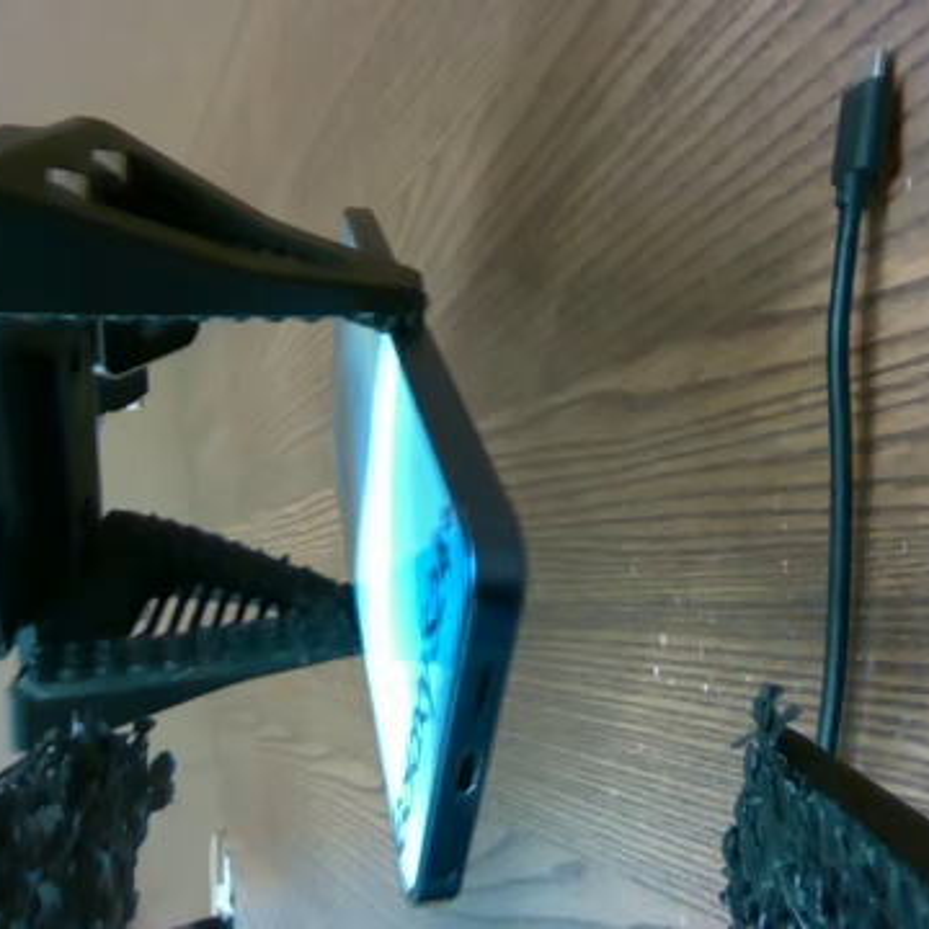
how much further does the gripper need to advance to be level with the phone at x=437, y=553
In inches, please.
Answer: 1.0 in.
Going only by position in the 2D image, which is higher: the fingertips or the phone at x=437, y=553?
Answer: The phone at x=437, y=553.
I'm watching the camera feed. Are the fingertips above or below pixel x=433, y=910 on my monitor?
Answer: Above.
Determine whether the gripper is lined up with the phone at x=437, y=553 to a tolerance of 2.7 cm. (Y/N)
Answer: Y.
